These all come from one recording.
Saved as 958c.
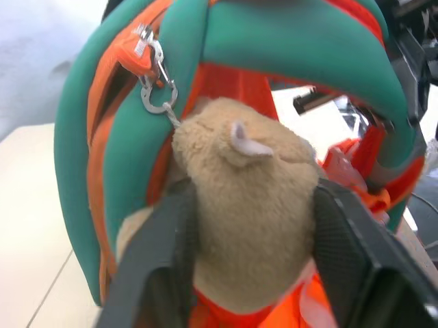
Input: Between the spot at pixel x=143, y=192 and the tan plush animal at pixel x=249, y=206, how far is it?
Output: Roughly 4.0 cm in a straight line.
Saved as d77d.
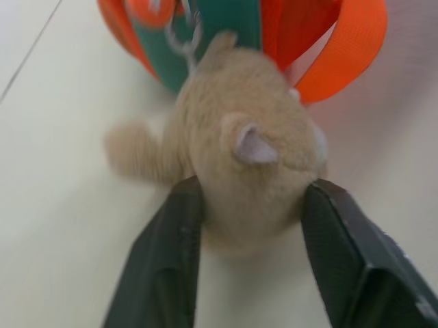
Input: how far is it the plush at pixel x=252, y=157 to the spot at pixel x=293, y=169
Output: Straight line: 1.5 cm.
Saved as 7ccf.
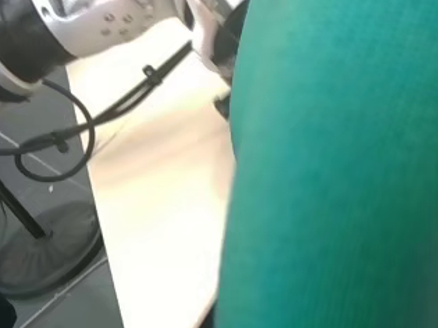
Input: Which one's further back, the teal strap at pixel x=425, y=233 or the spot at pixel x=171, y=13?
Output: The spot at pixel x=171, y=13 is the farther one.
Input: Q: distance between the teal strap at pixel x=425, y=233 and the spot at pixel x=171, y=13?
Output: My estimate is 35.3 cm.
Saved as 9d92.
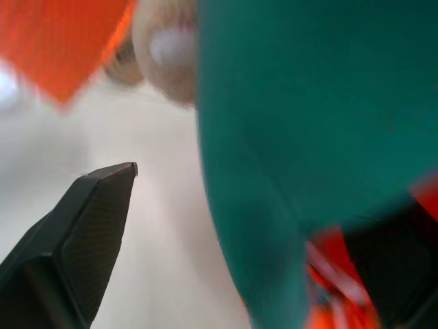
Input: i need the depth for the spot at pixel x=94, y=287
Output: Maybe 6.5 cm.
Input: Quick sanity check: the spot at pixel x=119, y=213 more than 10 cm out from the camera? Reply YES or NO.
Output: NO
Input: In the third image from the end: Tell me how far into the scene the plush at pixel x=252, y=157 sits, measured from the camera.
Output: Roughly 7.9 cm from the viewpoint.
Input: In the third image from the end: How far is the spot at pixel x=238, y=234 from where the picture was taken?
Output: 8.7 cm, roughly.
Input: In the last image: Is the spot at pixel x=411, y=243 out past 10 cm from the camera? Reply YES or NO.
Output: NO
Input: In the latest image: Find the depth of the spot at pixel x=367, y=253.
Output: Close to 7.2 cm.
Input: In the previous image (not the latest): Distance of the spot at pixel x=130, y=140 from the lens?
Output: 50.3 cm, roughly.
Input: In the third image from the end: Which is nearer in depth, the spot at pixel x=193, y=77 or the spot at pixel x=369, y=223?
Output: Pretty sure it's the spot at pixel x=369, y=223.
